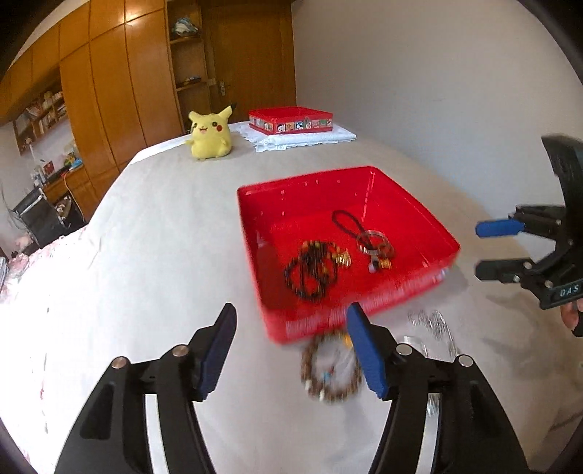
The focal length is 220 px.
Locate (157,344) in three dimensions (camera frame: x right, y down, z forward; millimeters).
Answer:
(-161, 116, 217)

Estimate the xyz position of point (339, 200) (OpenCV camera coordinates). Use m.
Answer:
(0.088, -0.087, 0.398)

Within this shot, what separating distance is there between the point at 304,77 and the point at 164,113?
151.2cm

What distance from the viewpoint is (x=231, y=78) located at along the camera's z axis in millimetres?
1908

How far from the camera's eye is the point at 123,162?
155.8 centimetres

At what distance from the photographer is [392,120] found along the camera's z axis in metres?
1.16

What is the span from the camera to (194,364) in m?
0.07

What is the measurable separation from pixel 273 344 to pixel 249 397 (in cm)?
6.4

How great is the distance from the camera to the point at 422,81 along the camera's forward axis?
793 mm

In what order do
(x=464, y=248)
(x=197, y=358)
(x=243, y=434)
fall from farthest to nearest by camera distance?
(x=464, y=248) → (x=243, y=434) → (x=197, y=358)

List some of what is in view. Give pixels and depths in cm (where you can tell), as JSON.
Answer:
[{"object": "shallow red plastic tray", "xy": [419, 222], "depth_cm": 29.2}, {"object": "black beaded necklace", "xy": [309, 271]}]

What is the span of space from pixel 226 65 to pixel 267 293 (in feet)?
8.68

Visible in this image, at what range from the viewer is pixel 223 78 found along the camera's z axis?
73.59 inches

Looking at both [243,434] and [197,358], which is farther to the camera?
[243,434]

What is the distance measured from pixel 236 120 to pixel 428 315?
8.953 feet

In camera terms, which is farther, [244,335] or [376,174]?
[376,174]

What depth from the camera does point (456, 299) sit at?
241 millimetres

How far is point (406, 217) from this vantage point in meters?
0.32
